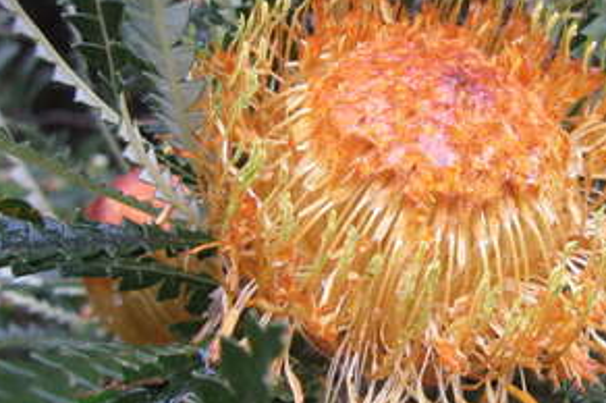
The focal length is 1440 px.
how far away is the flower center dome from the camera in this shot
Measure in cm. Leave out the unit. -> 22.3
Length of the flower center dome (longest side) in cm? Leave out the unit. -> 4.1
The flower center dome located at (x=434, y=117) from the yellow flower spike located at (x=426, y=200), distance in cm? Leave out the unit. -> 1.3
